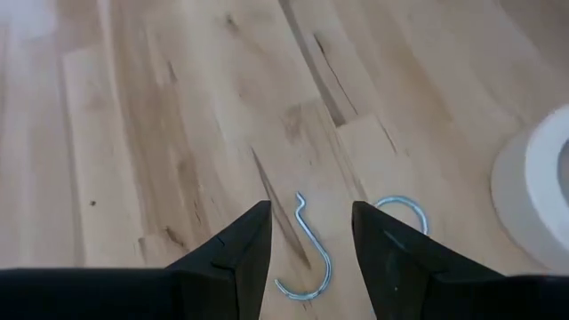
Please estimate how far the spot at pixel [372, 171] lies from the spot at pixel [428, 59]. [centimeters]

Around 11.1 centimeters.

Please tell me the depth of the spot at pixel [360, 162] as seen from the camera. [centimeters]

Around 22.1 centimeters.

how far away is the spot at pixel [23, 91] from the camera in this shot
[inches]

Around 11.0 inches.

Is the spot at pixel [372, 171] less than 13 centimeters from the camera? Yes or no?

No.

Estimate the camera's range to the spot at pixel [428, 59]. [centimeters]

Around 24.1 centimeters.

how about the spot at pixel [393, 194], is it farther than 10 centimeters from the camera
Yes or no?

Yes.

